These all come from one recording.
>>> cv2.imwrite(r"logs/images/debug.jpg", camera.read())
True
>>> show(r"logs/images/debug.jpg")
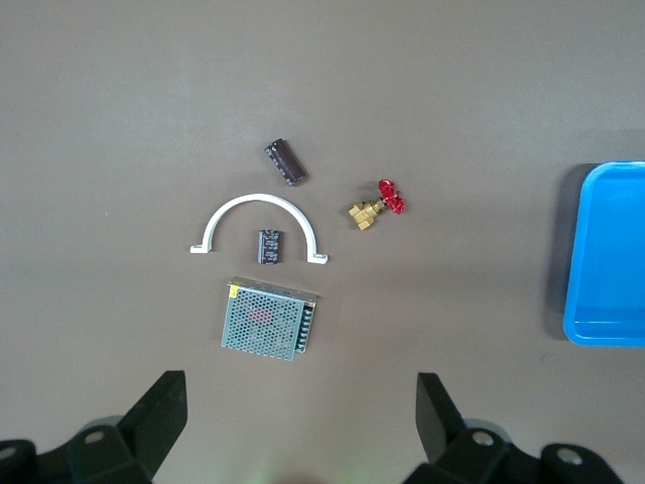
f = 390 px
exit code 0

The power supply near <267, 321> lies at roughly 22 inches from the camera.
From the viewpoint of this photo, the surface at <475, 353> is 24 inches away.
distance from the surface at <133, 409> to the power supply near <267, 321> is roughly 18 inches
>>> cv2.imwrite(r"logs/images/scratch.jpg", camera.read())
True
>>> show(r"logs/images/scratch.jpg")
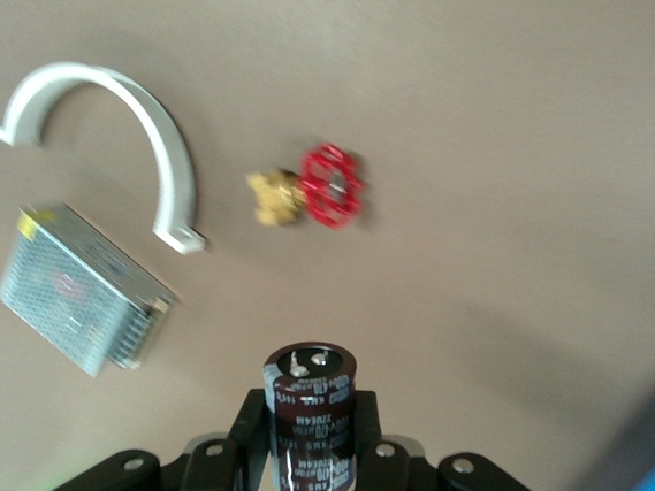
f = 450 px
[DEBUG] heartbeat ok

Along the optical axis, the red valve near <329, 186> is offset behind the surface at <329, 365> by 5 inches.
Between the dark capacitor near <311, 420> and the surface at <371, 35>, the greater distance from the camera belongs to the surface at <371, 35>.
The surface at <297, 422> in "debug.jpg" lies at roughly 25 inches from the camera.
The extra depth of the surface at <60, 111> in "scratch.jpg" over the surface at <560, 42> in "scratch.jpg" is 5 inches.
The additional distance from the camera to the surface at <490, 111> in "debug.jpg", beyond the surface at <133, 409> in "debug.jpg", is 16 inches.
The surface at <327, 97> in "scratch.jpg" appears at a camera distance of 12 inches.
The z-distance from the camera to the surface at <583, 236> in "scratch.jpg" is 10 inches.
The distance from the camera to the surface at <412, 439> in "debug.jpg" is 25 inches.
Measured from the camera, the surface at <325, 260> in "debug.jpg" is 22 inches away.
